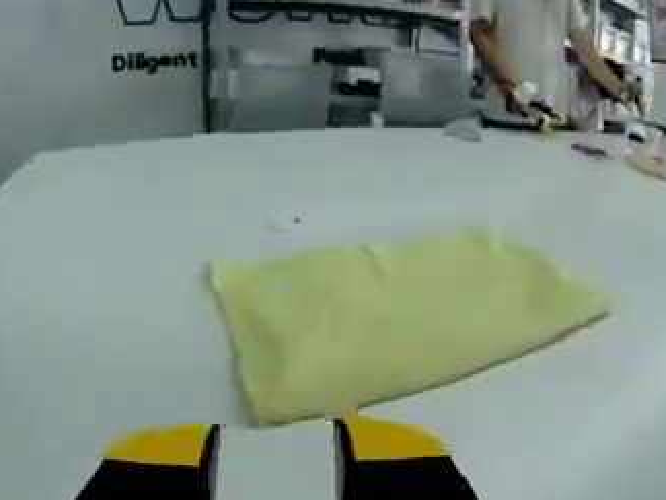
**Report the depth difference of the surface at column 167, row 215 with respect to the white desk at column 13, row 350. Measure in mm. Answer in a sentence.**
The surface at column 167, row 215 sits deeper in the scene than the white desk at column 13, row 350, by 274 mm.

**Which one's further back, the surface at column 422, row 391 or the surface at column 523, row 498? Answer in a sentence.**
Comparing the surface at column 523, row 498 and the surface at column 422, row 391, the more distant object is the surface at column 422, row 391.

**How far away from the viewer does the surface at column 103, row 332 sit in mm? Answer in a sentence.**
The depth of the surface at column 103, row 332 is 319 mm.

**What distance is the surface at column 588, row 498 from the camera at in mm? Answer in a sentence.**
The surface at column 588, row 498 appears at a camera distance of 200 mm.

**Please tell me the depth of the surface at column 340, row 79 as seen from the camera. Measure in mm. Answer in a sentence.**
The range from the camera to the surface at column 340, row 79 is 2605 mm.

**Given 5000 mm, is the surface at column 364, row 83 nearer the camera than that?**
Yes

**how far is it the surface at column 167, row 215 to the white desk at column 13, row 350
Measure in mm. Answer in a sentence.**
As the crow flies, the surface at column 167, row 215 to the white desk at column 13, row 350 is 306 mm.

